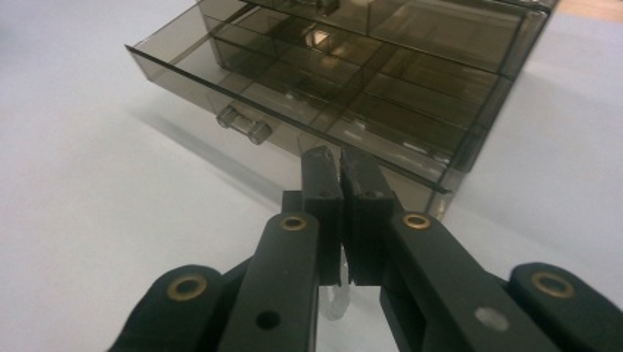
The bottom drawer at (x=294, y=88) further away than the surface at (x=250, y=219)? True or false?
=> true
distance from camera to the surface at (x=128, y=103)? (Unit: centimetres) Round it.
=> approx. 28 cm
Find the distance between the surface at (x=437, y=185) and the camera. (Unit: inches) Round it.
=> approx. 5 in
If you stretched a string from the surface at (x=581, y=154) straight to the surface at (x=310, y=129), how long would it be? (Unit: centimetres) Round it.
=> approx. 18 cm
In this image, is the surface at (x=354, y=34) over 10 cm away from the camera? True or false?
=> true
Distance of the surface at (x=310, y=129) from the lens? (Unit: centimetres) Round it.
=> approx. 16 cm
